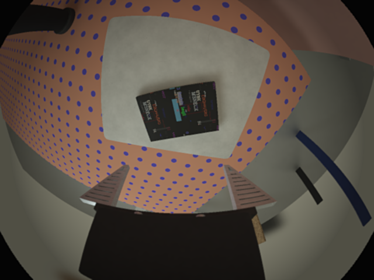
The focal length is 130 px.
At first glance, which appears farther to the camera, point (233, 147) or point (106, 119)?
point (233, 147)

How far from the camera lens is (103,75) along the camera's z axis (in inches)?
10.22

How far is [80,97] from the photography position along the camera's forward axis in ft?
0.93

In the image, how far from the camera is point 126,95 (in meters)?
0.30

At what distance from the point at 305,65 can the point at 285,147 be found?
3.820ft

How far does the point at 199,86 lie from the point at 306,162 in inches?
110.17

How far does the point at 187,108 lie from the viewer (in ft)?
1.02

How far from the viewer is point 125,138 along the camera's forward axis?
1.203 feet

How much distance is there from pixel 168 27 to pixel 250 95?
0.27 m

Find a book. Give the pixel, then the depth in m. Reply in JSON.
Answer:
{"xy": [180, 111], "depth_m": 0.313}

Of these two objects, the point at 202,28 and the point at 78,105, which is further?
the point at 78,105

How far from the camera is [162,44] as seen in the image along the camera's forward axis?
0.770 feet

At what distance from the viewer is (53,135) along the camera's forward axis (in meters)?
0.34

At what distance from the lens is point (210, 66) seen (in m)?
0.27

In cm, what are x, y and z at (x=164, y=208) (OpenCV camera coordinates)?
(-11.7, 35.3, 60.0)

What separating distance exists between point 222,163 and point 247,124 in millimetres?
162

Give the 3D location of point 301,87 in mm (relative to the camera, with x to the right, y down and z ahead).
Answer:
(378, -174, 280)

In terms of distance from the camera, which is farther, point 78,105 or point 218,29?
point 78,105
